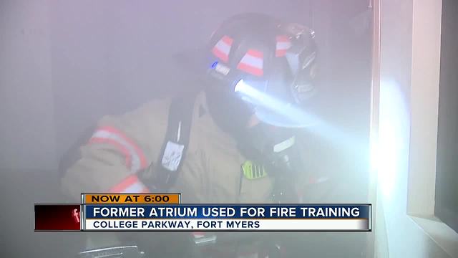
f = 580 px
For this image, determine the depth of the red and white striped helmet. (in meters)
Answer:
1.34 metres
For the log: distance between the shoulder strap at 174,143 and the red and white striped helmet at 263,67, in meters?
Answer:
0.28 metres
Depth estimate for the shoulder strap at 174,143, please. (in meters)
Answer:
1.36 metres
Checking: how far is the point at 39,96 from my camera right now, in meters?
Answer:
1.37 metres
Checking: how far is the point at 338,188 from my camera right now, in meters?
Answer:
1.36 metres
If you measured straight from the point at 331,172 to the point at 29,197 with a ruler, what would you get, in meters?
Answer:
0.73 metres
